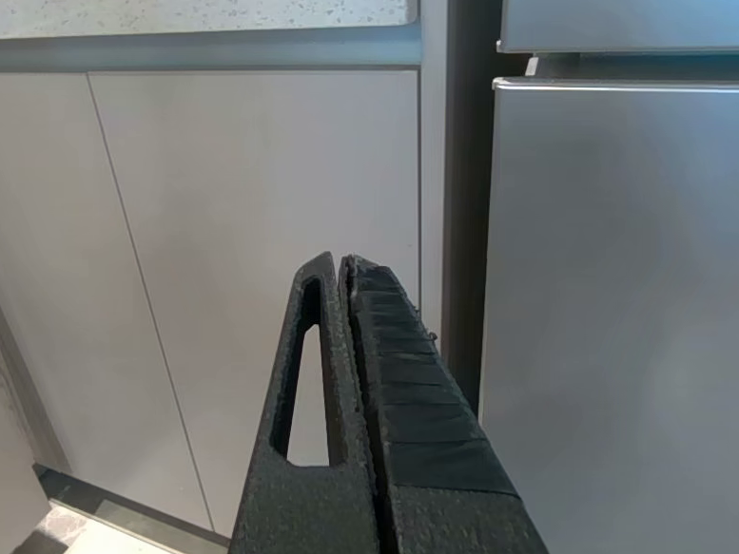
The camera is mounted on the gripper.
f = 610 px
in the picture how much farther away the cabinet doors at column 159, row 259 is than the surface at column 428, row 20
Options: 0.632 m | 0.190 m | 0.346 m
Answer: 0.190 m
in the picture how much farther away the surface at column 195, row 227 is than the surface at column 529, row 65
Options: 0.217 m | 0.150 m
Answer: 0.217 m
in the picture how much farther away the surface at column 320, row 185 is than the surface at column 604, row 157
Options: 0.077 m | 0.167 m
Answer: 0.167 m
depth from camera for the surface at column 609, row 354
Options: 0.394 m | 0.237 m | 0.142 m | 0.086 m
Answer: 0.394 m
